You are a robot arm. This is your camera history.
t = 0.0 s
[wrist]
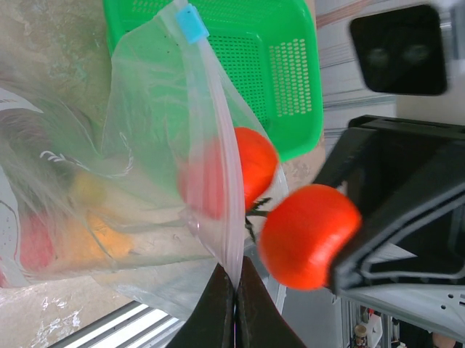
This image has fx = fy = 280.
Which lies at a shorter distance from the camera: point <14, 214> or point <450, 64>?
point <450, 64>

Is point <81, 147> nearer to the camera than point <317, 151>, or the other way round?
point <81, 147>

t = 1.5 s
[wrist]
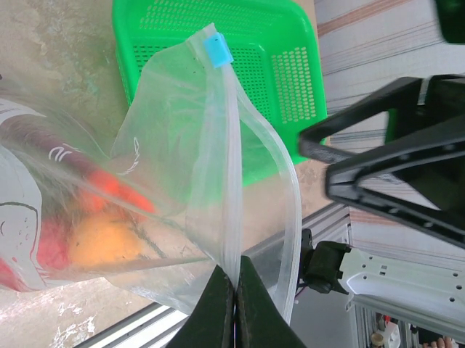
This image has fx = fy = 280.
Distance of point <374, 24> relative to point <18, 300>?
84.0 centimeters

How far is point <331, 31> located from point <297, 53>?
30.7 centimeters

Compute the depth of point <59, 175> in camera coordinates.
29.2 centimeters

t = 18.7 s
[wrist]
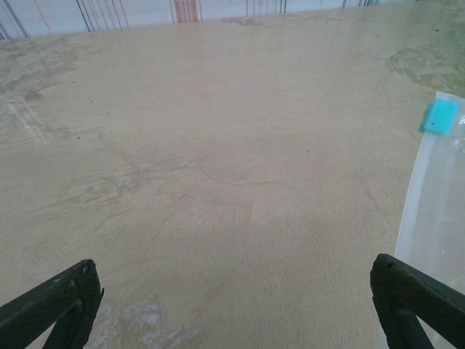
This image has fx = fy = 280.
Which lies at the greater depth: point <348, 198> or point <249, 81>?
point <249, 81>

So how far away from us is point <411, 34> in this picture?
32.7 centimeters

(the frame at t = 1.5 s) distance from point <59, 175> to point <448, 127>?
32.0 centimeters

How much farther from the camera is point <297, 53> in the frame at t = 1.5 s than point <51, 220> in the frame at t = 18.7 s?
33.3 centimeters

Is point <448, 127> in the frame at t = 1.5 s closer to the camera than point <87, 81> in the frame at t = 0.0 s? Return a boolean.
true

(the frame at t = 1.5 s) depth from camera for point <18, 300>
29.9 centimeters

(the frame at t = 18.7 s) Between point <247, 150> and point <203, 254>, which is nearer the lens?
point <203, 254>

